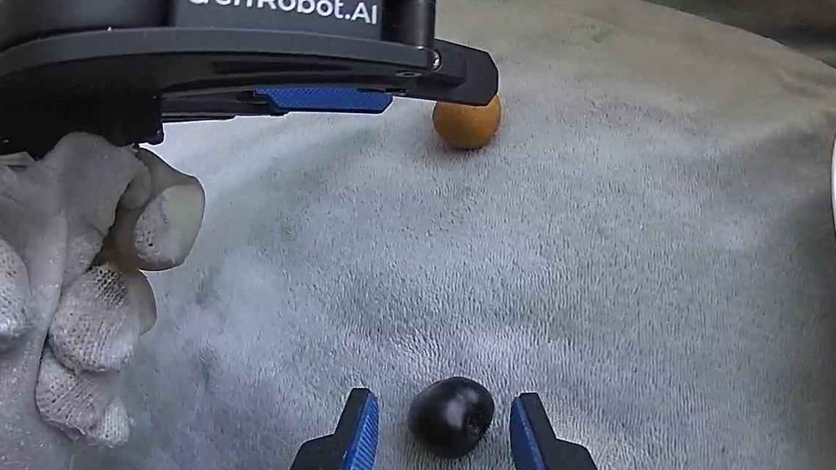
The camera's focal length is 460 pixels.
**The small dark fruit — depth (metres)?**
0.121

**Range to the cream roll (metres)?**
No cream roll in this image.

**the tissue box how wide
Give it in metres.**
No tissue box visible.

